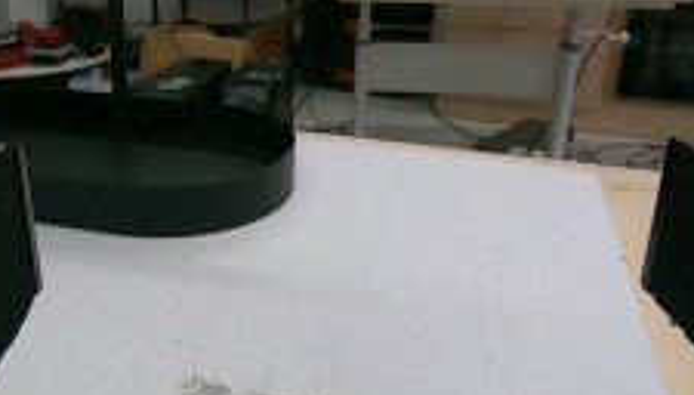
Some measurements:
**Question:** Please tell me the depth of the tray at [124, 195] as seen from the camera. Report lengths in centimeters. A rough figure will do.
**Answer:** 34 centimeters.

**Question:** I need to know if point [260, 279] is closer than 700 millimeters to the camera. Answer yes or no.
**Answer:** Yes.

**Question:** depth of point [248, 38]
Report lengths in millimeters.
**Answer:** 2637 millimeters.

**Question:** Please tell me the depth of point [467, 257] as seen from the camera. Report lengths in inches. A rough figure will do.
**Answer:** 14 inches.

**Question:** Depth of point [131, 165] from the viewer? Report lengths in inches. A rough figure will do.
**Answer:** 17 inches.

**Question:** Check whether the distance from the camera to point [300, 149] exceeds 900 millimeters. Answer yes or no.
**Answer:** No.

